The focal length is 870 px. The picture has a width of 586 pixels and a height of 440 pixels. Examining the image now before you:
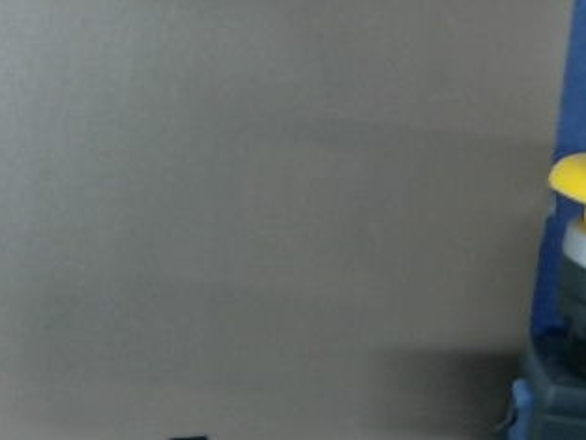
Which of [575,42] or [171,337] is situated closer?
[575,42]

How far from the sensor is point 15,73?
18.7 centimetres

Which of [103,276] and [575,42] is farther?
[103,276]

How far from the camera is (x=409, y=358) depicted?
18.7 cm

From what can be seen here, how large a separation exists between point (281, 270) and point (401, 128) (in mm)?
40

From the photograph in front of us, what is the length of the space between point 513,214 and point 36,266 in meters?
0.103

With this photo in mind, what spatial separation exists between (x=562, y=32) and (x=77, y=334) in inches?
4.79

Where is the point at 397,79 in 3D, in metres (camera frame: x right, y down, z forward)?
(0.022, -0.029, 0.177)

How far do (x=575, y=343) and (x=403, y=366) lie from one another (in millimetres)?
43

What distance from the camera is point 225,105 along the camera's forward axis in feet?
0.598

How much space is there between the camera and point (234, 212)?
18.6 cm

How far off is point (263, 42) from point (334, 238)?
1.73 inches

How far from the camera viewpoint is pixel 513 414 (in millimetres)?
176

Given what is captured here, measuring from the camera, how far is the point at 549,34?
6.73 inches

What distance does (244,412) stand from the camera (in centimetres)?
19.4

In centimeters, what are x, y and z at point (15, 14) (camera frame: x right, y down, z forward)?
(-5.8, -4.3, 18.5)

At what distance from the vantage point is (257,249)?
0.614ft

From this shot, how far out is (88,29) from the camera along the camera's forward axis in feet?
0.601

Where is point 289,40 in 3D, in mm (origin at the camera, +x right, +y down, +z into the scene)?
(-1, -37, 178)
